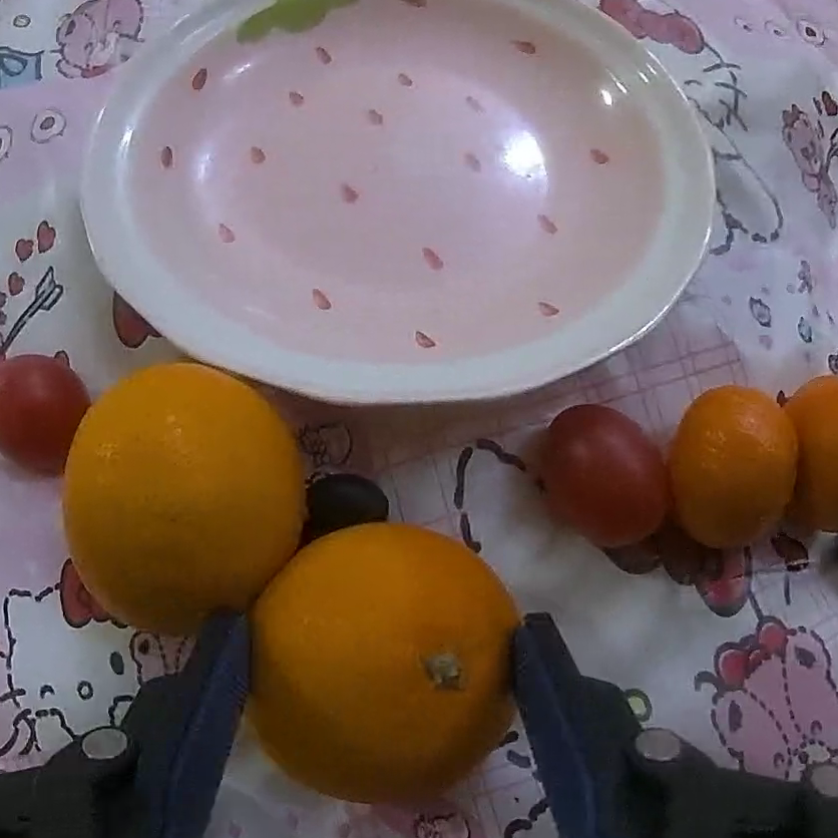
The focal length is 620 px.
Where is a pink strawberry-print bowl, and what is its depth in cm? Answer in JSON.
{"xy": [372, 180], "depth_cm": 18.7}
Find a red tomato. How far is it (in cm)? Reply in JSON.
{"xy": [600, 470], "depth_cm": 14.4}
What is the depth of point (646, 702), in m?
0.141
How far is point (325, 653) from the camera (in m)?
0.108
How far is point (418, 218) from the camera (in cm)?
18.4
